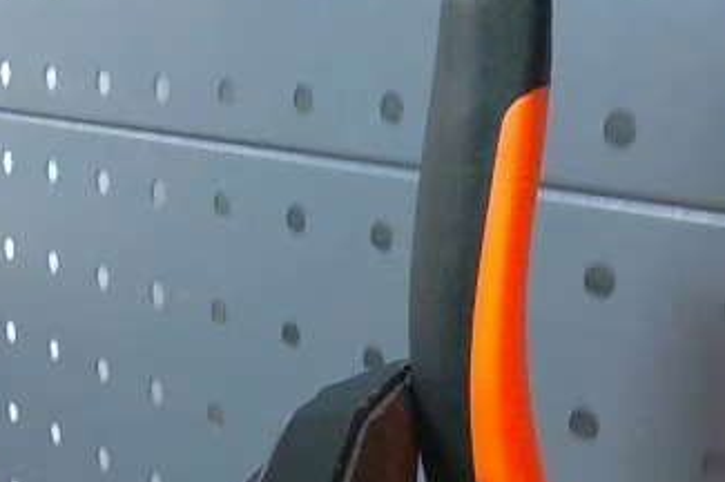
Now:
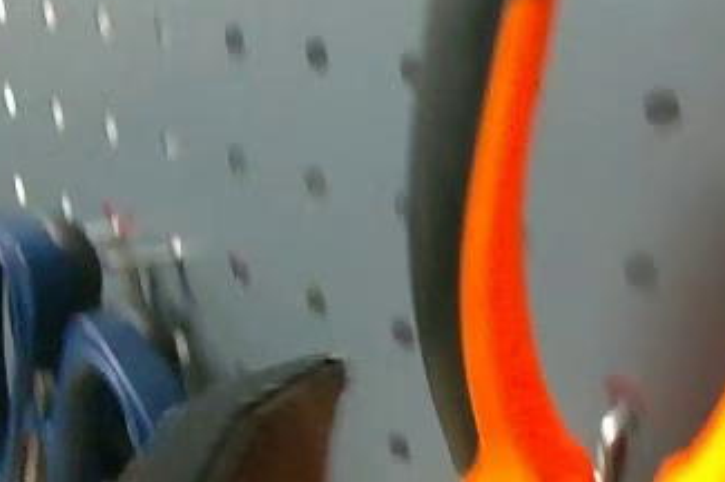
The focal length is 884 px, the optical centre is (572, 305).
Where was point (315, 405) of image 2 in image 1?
on the gripper
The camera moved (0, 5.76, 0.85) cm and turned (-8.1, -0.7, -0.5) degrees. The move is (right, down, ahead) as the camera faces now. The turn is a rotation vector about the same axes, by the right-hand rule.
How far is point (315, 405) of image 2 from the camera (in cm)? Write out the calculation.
Match in image 1: it moves with the camera, so can't triangulate
Depth by eye ≈ 9.3 cm
